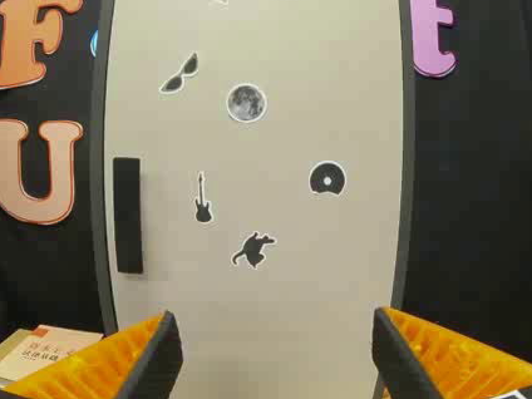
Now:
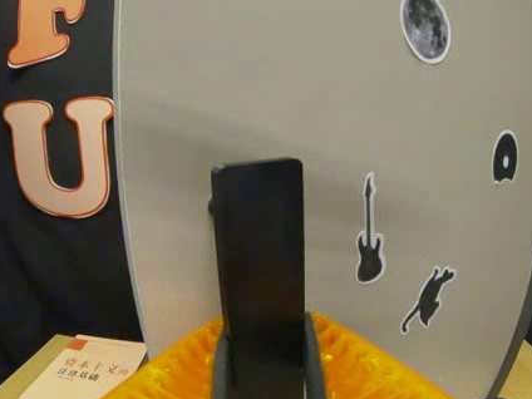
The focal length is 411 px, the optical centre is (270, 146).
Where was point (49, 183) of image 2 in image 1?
[21, 193]
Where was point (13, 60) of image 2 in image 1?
out of view
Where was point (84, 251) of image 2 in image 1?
[48, 255]
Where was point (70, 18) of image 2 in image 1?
[48, 49]
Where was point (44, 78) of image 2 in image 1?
[22, 100]
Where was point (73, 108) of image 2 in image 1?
[46, 129]
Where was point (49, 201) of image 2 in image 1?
[19, 208]
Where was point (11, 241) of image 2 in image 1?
out of view
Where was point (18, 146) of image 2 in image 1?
out of view
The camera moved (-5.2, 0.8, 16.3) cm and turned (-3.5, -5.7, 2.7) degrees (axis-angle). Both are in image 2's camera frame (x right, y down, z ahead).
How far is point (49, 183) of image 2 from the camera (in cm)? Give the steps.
Match in image 1: (21, 193)
Lens distortion: too large to triangulate
Depth by eye ≈ 79.3 cm
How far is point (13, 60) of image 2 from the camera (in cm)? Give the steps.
Match in image 1: out of view, so can't triangulate
Depth by eye ≈ 78.5 cm
